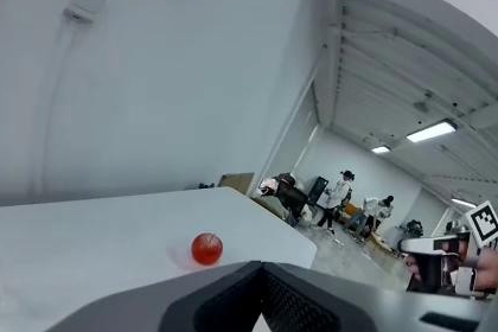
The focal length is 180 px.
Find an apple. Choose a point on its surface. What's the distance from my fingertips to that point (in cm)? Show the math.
Where the fingertips would meet: at (274, 261), depth ≈ 11.0 cm
Apple: at (208, 249), depth ≈ 40.4 cm
Forward = object depth − fingertip depth = 40.4 − 11.0 = 29.4 cm
Right of the fingertips ≈ -13.8 cm
Down from the fingertips ≈ 11.6 cm
Distance = √(forward² + right² + down²) = √(29.4² + (-13.8)² + 11.6²) = 34.5 cm
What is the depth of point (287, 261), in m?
0.615
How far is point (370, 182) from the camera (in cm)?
493.0
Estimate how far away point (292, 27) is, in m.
1.016
